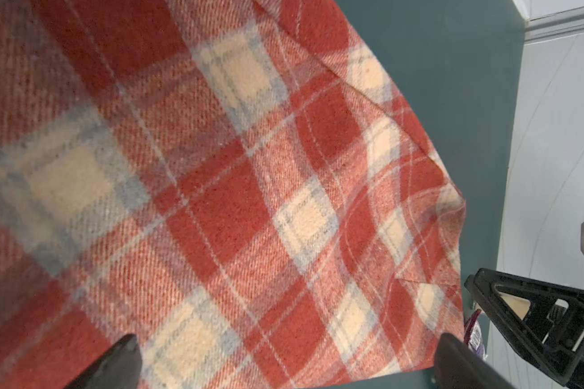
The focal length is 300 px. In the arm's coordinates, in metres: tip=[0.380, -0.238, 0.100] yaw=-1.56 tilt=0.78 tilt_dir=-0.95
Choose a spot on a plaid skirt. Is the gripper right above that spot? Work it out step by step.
Plaid skirt: at (187, 157)
Going straight down, the gripper lands at: (183, 284)
Offset right in the image: about 0.002 m
Offset up in the image: about 0.063 m
Image right, in the arm's axes = (cos(yaw), sin(yaw)) = (cos(-1.56), sin(-1.56)) = (0.011, -1.000)
Image up, in the arm's axes = (-sin(yaw), cos(yaw)) = (1.000, 0.011)
Move = offset right * image right + offset up * image up = 0.002 * (0.011, -1.000) + 0.063 * (1.000, 0.011) = (0.063, -0.001) m
Target = tip + move = (0.380, -0.238) + (0.063, -0.001) = (0.443, -0.239) m
Distance to move = sqrt(0.063^2 + (-0.001)^2) = 0.063 m
Lined up (within 0.02 m)? 0.063 >= 0.02, so no
